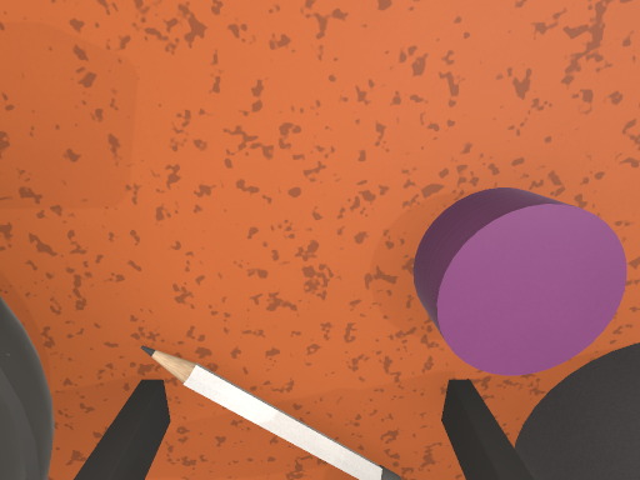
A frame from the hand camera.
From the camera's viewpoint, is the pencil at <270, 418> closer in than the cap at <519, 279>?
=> No
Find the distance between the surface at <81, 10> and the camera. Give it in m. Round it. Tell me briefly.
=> Around 0.08 meters.
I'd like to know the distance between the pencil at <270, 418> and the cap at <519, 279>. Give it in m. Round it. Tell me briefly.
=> About 0.08 meters.
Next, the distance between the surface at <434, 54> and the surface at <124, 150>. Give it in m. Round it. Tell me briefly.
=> Looks like 0.08 meters.
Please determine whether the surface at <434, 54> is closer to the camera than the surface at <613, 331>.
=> Yes
